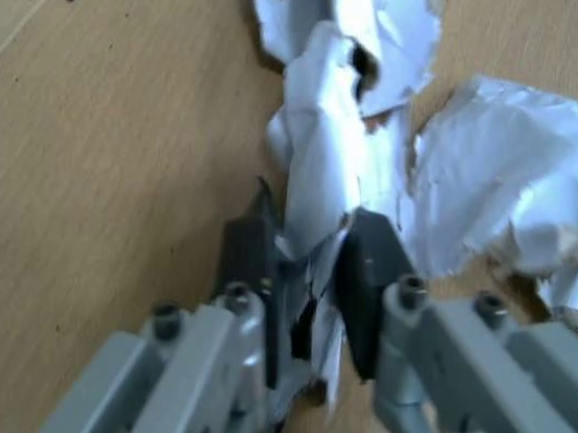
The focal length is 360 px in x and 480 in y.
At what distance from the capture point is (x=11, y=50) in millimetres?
155

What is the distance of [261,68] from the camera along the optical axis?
6.28 inches

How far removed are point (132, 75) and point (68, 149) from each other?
3.7 centimetres

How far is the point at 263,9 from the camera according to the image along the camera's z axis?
0.156 meters

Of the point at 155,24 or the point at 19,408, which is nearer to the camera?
the point at 19,408

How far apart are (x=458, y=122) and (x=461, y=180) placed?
1.9cm

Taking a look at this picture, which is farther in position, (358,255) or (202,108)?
(202,108)

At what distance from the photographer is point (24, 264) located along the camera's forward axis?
128 mm

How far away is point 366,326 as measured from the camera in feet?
0.317

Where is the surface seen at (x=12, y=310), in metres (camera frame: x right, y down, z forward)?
(-0.103, 0.026, 0.123)

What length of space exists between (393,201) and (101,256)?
113 mm

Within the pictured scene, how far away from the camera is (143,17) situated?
0.164 metres

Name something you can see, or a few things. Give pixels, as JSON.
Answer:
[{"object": "crumpled white paper wad", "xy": [336, 110]}]

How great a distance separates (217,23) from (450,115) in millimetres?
109

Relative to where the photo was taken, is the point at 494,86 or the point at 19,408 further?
the point at 494,86

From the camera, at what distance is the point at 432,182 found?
0.141m

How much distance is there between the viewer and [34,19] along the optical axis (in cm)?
16.1

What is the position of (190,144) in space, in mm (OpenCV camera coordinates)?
(-42, -23, 147)
